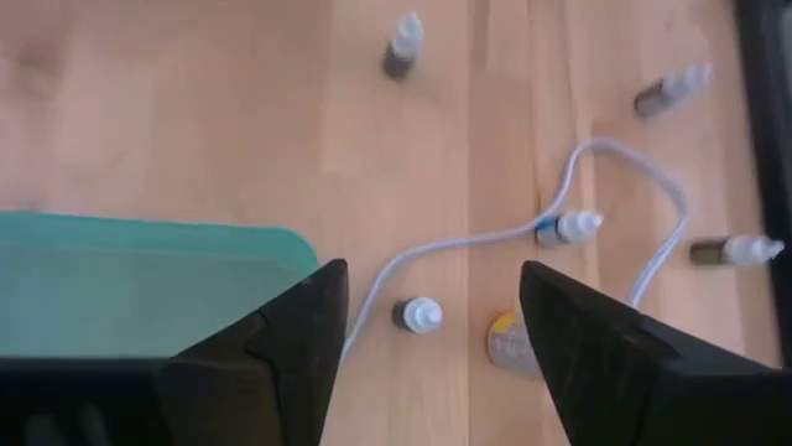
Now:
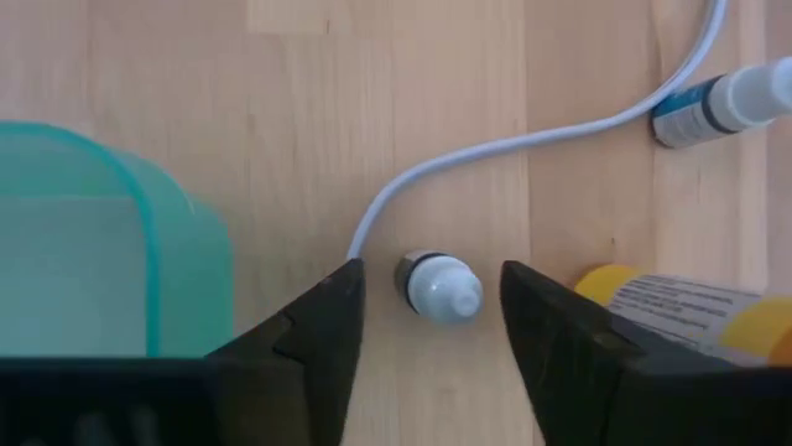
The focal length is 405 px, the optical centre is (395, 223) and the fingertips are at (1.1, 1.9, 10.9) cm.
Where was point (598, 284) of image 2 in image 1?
[501, 324]
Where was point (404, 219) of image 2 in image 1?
[399, 280]
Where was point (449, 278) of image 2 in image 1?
[427, 307]
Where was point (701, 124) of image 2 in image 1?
[555, 238]
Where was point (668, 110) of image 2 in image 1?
[542, 228]
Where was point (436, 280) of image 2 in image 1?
[419, 308]
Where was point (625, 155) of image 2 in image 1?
[522, 251]
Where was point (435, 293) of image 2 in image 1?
[418, 315]
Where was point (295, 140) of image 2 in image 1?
[341, 233]
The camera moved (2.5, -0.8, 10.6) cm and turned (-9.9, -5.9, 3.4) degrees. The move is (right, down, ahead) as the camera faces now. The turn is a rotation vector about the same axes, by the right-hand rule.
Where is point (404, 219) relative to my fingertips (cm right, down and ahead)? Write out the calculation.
Match in image 1: (399, 280)
Lens distortion: small
Corrected for the turn = (399, 280) rotated by (9.9, 5.9, -3.4) degrees = (442, 208)
Parallax in x = 442 − 404 = 38 px
Pixels from centre = 442 − 395 = 47 px
Depth = (focal length × move right − pixels from centre × move ahead) ÷ parallax = (405 × 2.5 − 47 × 10.6) ÷ 38 = (1012.5 − 498.2) ÷ 38 = 514.3 ÷ 38 = 13.5 cm
Right of the camera = (x − centre x) × depth ÷ focal length = (404 − 395) × 13.5 ÷ 405 = 0.3 cm
Down from the camera = (y − centre y) × depth ÷ focal length = (219 − 223) × 13.5 ÷ 405 = -0.1 cm
From the fingertips = (right, down, depth) − fingertips = (0.3, -0.1, 13.5) − (1.1, 1.9, 10.9) = (-0.8, -2.0, 2.6) cm
Between the fingers? no
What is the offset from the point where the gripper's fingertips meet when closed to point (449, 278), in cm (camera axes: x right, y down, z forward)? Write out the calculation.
Match in image 1: (427, 307)
Lens distortion: small
Corrected for the turn = (427, 307) rotated by (9.9, 5.9, -3.4) degrees = (471, 233)
Parallax in y = 233 − 278 = -45 px
Pixels from centre = 233 − 223 = 10 px
Depth = (focal length × move down − pixels from centre × move ahead) ÷ parallax = (405 × (-0.8) − 10 × 10.6) ÷ (-45) = (-324 − 106) ÷ (-45) = -430 ÷ (-45) = 9.6 cm
Right of the camera = (x − centre x) × depth ÷ focal length = (449 − 395) × 9.6 ÷ 405 = 1.3 cm
Down from the camera = (y − centre y) × depth ÷ focal length = (278 − 223) × 9.6 ÷ 405 = 1.3 cm
From the fingertips = (right, down, depth) − fingertips = (1.3, 1.3, 9.6) − (1.1, 1.9, 10.9) = (0.2, -0.6, -1.3) cm
Between the fingers? yes
